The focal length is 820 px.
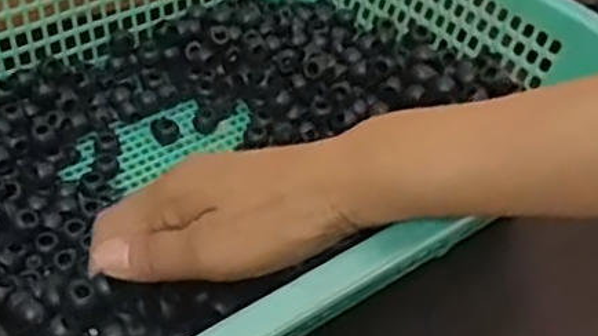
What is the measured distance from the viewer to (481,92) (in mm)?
492

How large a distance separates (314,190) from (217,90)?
20.4cm

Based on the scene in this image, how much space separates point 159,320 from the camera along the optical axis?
36.5 centimetres

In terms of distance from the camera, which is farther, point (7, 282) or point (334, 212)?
point (7, 282)

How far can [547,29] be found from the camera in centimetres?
48.7

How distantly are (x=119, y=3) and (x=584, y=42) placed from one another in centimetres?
27.8

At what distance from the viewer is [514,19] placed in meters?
0.500

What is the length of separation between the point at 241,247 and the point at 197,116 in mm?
187

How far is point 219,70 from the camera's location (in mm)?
523

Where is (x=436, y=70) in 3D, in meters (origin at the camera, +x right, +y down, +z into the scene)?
(0.079, -0.057, 0.497)

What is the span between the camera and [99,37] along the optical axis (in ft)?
1.705

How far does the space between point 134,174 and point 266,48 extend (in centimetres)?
12.8

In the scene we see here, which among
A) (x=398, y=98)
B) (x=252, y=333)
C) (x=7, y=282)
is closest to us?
(x=252, y=333)

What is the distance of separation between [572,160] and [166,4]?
32.5 centimetres

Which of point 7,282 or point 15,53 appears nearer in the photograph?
point 7,282

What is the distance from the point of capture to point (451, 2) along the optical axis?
0.527 m

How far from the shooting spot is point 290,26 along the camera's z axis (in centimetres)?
55.0

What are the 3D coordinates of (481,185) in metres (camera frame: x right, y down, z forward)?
(0.067, 0.007, 0.317)

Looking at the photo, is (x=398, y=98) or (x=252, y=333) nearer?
(x=252, y=333)

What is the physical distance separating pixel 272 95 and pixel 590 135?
0.818 feet

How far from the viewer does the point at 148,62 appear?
52.2 centimetres

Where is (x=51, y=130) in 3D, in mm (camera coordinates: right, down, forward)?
(-142, -22, 457)

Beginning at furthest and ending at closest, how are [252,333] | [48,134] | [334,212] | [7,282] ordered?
[48,134]
[7,282]
[334,212]
[252,333]
